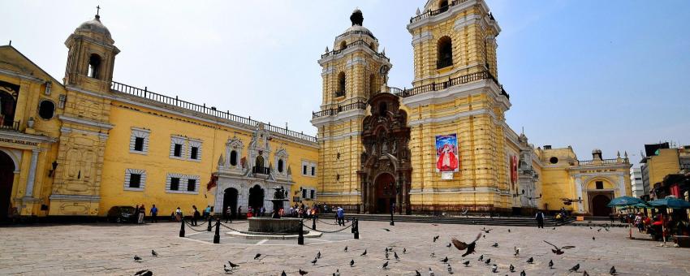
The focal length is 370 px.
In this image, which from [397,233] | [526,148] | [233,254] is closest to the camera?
[233,254]

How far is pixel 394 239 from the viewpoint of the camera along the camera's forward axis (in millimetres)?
13398

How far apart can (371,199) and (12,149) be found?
23.5 m

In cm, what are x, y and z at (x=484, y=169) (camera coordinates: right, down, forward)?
(928, 208, 2491)

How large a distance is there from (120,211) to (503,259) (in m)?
20.6

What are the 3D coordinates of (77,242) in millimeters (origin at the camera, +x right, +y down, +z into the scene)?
(-8003, 3121, 11180)

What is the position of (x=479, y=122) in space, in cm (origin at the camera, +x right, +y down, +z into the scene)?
(922, -109, 2566)

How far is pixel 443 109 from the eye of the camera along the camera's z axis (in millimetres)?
28047

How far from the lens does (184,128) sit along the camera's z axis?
2550 centimetres

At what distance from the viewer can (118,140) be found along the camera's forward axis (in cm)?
2225

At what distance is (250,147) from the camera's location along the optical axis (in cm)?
2923

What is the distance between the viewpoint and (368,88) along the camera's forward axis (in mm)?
36156

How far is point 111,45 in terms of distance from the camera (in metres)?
22.7

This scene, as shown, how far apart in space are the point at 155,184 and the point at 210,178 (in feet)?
12.5

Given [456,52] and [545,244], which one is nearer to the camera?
[545,244]

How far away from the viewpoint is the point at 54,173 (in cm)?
1955

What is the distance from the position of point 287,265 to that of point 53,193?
18.2 meters

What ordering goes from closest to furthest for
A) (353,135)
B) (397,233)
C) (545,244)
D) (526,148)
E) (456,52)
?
(545,244) < (397,233) < (456,52) < (353,135) < (526,148)

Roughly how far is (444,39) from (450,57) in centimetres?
159

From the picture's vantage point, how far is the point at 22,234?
43.7 ft

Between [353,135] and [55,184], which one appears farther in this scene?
[353,135]

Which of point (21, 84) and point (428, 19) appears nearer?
point (21, 84)

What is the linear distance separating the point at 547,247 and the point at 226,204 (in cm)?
2193
